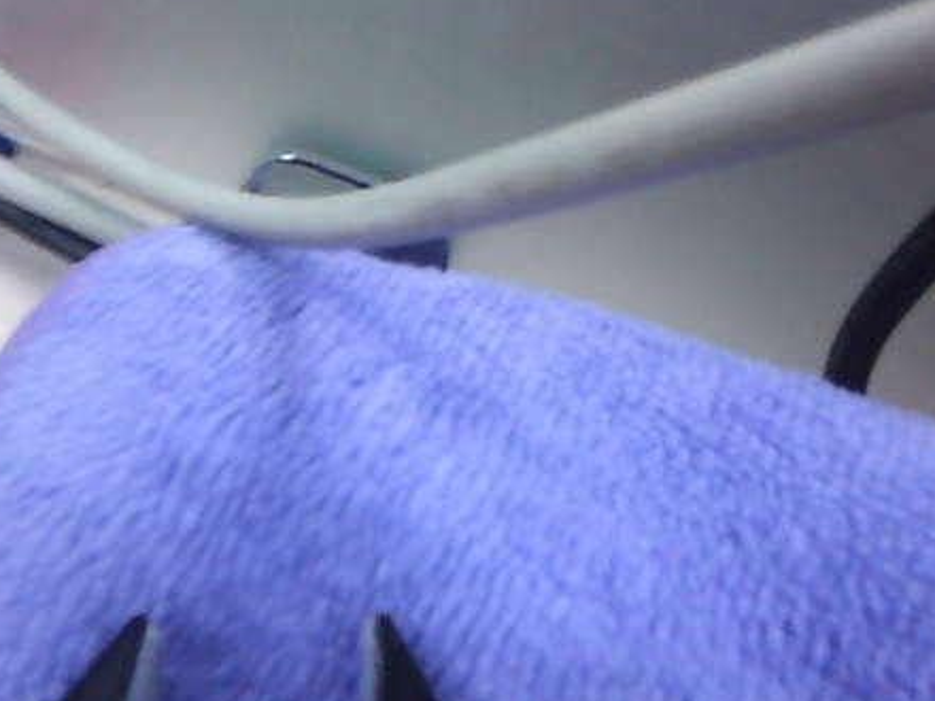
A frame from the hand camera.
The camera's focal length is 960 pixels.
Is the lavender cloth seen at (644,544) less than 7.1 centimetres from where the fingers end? yes
